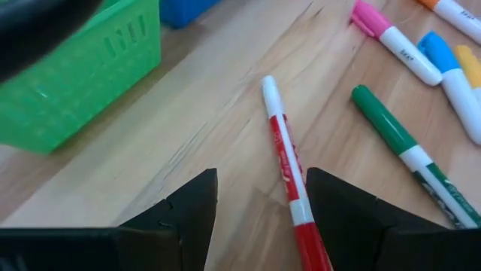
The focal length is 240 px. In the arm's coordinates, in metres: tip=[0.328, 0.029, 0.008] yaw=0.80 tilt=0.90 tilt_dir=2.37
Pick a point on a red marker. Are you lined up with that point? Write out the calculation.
Red marker: at (310, 244)
Where the gripper would land if lowered straight down: (262, 193)
Gap right in the picture ~ 0.020 m
Gap up in the picture ~ -0.025 m
Picture right, in the arm's axes = (cos(yaw), sin(yaw)) = (cos(0.80), sin(0.80)) = (0.697, 0.717)
Picture up, in the arm's axes = (-sin(yaw), cos(yaw)) = (-0.717, 0.697)
Move = gap right * picture right + gap up * picture up = 0.020 * (0.697, 0.717) + (-0.025) * (-0.717, 0.697) = (0.032, -0.003) m
Target = tip + move = (0.328, 0.029) + (0.032, -0.003) = (0.360, 0.026) m
Distance to move = sqrt(0.032**2 + (-0.003)**2) = 0.032 m
Lined up (within 0.02 m)? 0.032 >= 0.02, so no
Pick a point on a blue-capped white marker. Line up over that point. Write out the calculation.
Blue-capped white marker: at (433, 46)
Where the gripper would land if lowered straight down: (262, 193)
Gap right in the picture ~ 0.123 m
Gap up in the picture ~ 0.100 m
Picture right, in the arm's axes = (cos(yaw), sin(yaw)) = (cos(0.80), sin(0.80)) = (0.697, 0.717)
Picture up, in the arm's axes = (-sin(yaw), cos(yaw)) = (-0.717, 0.697)
Move = gap right * picture right + gap up * picture up = 0.123 * (0.697, 0.717) + 0.100 * (-0.717, 0.697) = (0.014, 0.158) m
Target = tip + move = (0.328, 0.029) + (0.014, 0.158) = (0.342, 0.187) m
Distance to move = sqrt(0.014**2 + 0.158**2) = 0.159 m
Lined up before moving (within 0.02 m)? 0.159 >= 0.02, so no
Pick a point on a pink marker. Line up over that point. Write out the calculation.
Pink marker: at (368, 18)
Where the gripper would land if lowered straight down: (262, 193)
Gap right in the picture ~ 0.085 m
Gap up in the picture ~ 0.130 m
Picture right, in the arm's axes = (cos(yaw), sin(yaw)) = (cos(0.80), sin(0.80)) = (0.697, 0.717)
Picture up, in the arm's axes = (-sin(yaw), cos(yaw)) = (-0.717, 0.697)
Move = gap right * picture right + gap up * picture up = 0.085 * (0.697, 0.717) + 0.130 * (-0.717, 0.697) = (-0.034, 0.152) m
Target = tip + move = (0.328, 0.029) + (-0.034, 0.152) = (0.294, 0.181) m
Distance to move = sqrt((-0.034)**2 + 0.152**2) = 0.156 m
Lined up before moving (within 0.02 m)? 0.156 >= 0.02, so no
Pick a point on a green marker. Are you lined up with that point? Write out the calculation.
Green marker: at (453, 203)
Where the gripper would land if lowered straight down: (262, 193)
Gap right in the picture ~ 0.092 m
Gap up in the picture ~ -0.007 m
Picture right, in the arm's axes = (cos(yaw), sin(yaw)) = (cos(0.80), sin(0.80)) = (0.697, 0.717)
Picture up, in the arm's axes = (-sin(yaw), cos(yaw)) = (-0.717, 0.697)
Move = gap right * picture right + gap up * picture up = 0.092 * (0.697, 0.717) + (-0.007) * (-0.717, 0.697) = (0.069, 0.061) m
Target = tip + move = (0.328, 0.029) + (0.069, 0.061) = (0.397, 0.090) m
Distance to move = sqrt(0.069**2 + 0.061**2) = 0.092 m
Lined up (within 0.02 m)? 0.092 >= 0.02, so no
